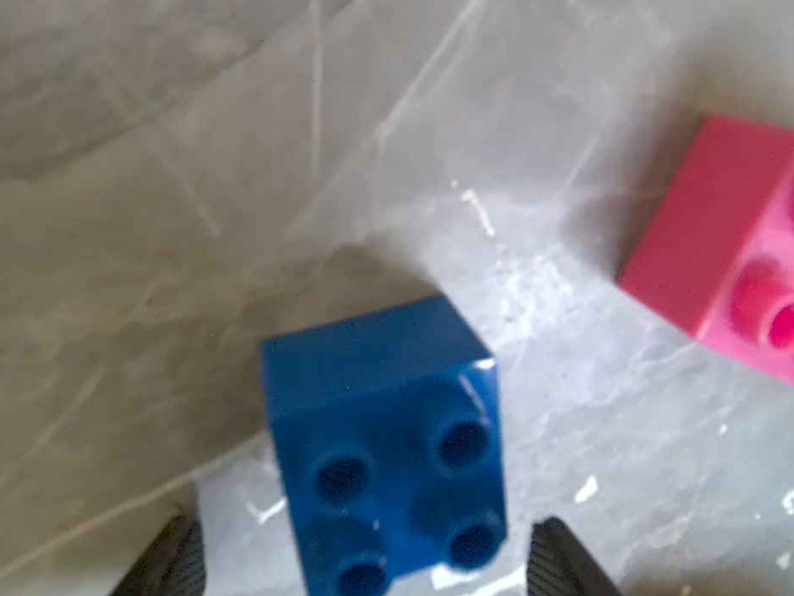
**How far is the pink brick seen at (x=781, y=247) from where the picture was taken?**
approx. 8.5 centimeters

**How far from the camera would you say the blue lego brick seen at (x=383, y=385) is?**
approx. 7.4 centimeters

**Could a parallel gripper set to 7 centimeters close around the blue lego brick seen at (x=383, y=385)?**
yep

